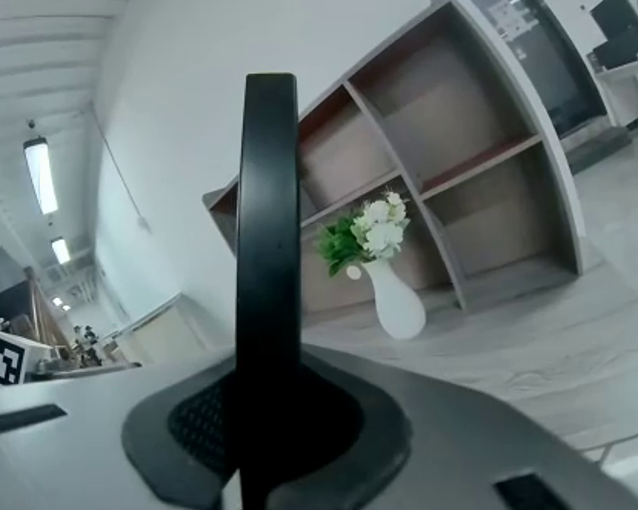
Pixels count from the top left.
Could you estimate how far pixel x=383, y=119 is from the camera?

That's 49.0 cm.

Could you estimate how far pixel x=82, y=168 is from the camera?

That's 168.3 cm.

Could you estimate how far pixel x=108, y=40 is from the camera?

That's 75.9 cm.

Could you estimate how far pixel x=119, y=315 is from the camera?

That's 332.9 cm.

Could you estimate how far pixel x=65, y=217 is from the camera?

That's 211.6 cm.

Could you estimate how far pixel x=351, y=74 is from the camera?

That's 37.8 cm.

